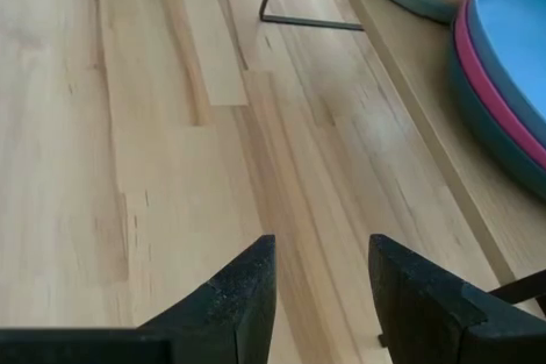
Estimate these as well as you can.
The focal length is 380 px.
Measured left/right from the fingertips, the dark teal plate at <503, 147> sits 11cm right.
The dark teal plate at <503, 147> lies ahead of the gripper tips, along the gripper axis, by 12cm.
